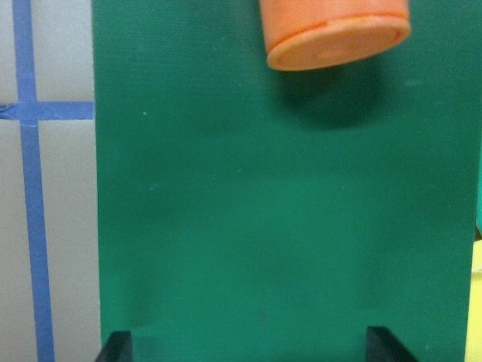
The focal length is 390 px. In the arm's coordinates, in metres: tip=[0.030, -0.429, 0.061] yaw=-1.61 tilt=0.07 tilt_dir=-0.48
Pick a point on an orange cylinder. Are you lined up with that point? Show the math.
Orange cylinder: at (309, 33)
Spot straight below the gripper: (246, 338)
Gap right in the image ≈ 0.018 m
Gap up in the image ≈ 0.109 m
Image right, in the arm's axes = (cos(yaw), sin(yaw)) = (cos(-1.61), sin(-1.61)) = (-0.039, -0.999)
Image up, in the arm's axes = (-sin(yaw), cos(yaw)) = (0.999, -0.039)
Move = gap right * image right + gap up * image up = 0.018 * (-0.039, -0.999) + 0.109 * (0.999, -0.039) = (0.108, -0.022) m
Target = tip + move = (0.030, -0.429) + (0.108, -0.022) = (0.138, -0.451) m
Length of the move = sqrt(0.108^2 + (-0.022)^2) = 0.110 m
Lined up (within 0.02 m)? 0.110 >= 0.02, so no
